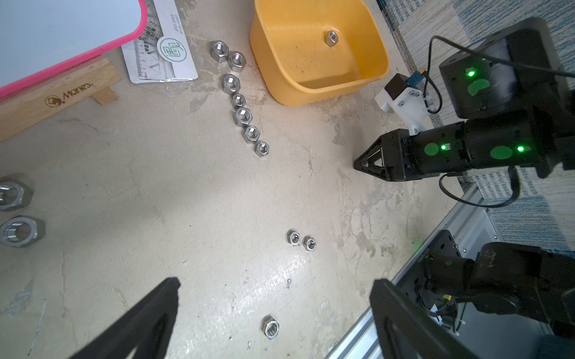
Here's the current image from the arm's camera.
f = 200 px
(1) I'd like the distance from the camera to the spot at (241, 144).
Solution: 11.2 inches.
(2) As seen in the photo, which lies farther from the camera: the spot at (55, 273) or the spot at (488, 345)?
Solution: The spot at (488, 345).
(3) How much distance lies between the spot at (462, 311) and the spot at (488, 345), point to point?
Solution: 4.1 inches.
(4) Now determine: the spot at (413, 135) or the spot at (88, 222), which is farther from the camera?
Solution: The spot at (413, 135).
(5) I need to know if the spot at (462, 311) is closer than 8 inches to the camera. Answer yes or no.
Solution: No.
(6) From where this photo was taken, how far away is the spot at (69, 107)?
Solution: 8.3 inches.
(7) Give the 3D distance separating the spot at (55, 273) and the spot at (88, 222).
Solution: 1.8 inches.
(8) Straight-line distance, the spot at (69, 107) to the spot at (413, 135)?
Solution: 16.5 inches.
